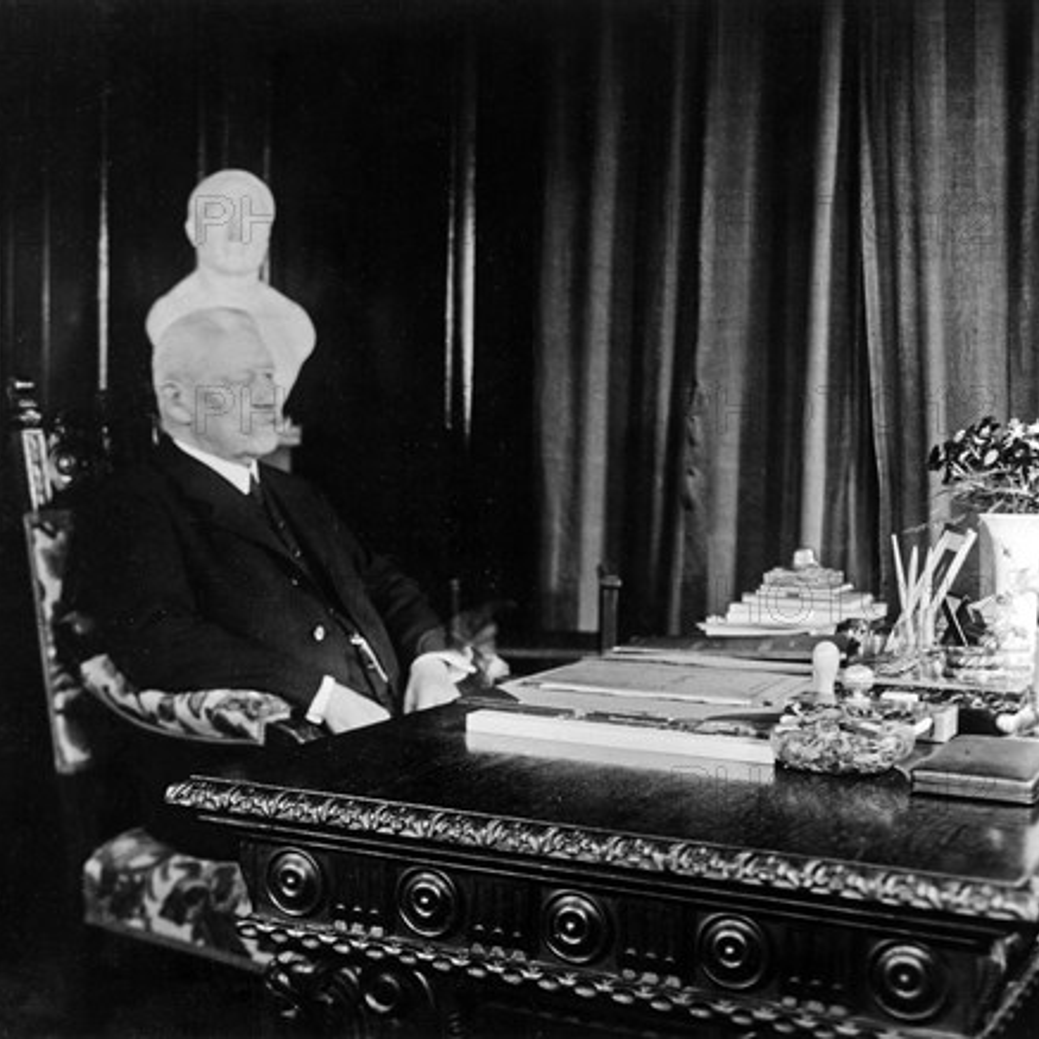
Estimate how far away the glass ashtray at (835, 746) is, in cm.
181.5
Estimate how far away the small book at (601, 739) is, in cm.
195.3
